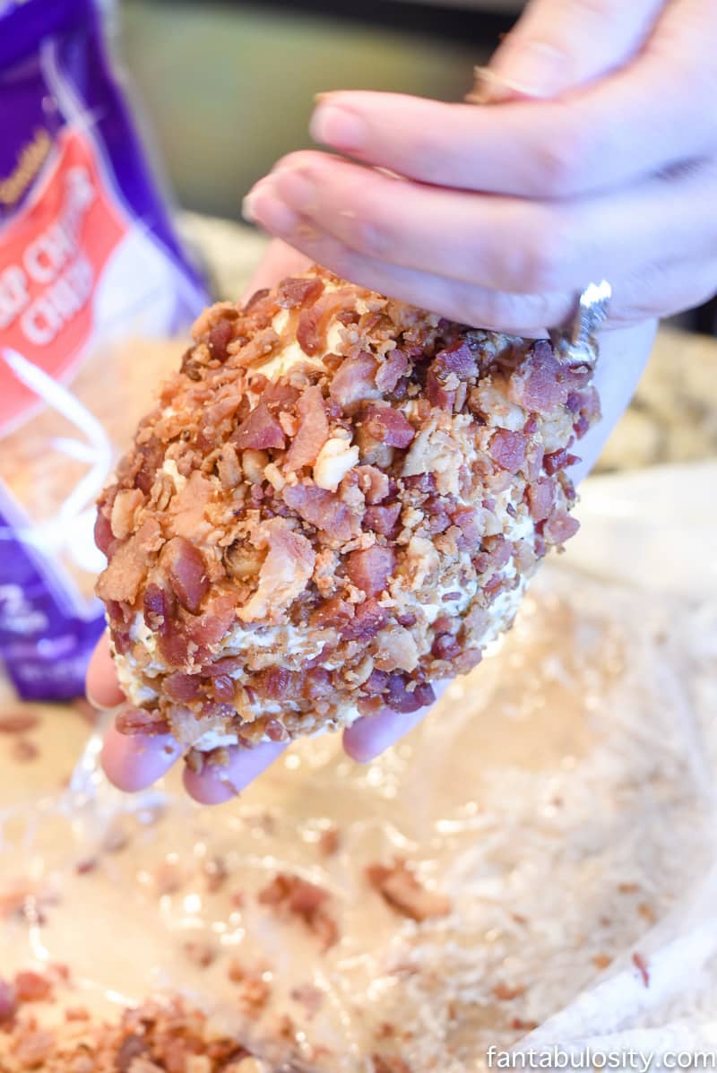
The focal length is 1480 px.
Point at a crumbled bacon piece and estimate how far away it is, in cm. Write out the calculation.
Location: (279, 570)
Opposite edges: (261, 618), (292, 530)
Size in the image = sqrt((292 - 261)^2 + (618 - 530)^2) = 93 px
Actual size ≈ 1.9 cm
Depth = focal length * actual size / size in the image = 1480 * 1.9 / 93 = 30.2 cm
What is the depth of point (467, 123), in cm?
25.5
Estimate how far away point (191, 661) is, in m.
0.309
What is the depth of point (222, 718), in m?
0.330
